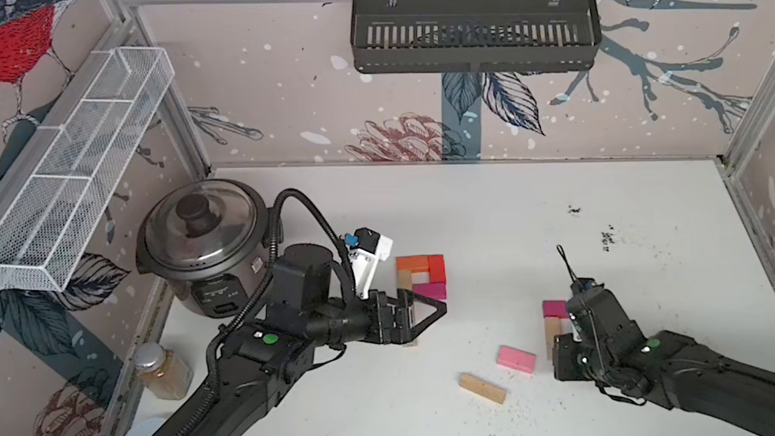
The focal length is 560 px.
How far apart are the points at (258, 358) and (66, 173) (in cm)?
45.3
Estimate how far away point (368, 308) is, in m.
0.705
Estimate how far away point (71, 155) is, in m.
0.799
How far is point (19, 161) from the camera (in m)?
0.740
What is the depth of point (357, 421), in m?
0.884
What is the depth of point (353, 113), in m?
1.190
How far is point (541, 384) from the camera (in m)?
0.917
